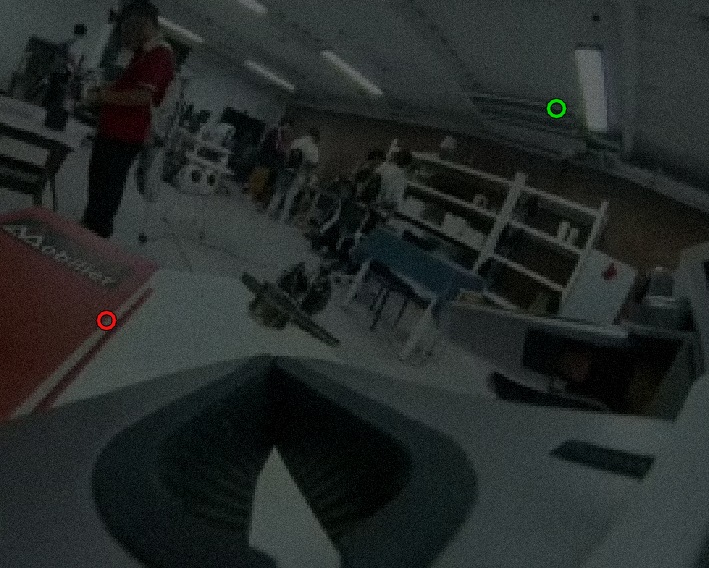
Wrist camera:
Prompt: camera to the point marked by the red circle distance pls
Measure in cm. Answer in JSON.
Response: {"value_cm": 19}

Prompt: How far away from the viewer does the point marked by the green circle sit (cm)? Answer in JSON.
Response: {"value_cm": 304}

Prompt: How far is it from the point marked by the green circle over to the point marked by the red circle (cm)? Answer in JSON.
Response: {"value_cm": 424}

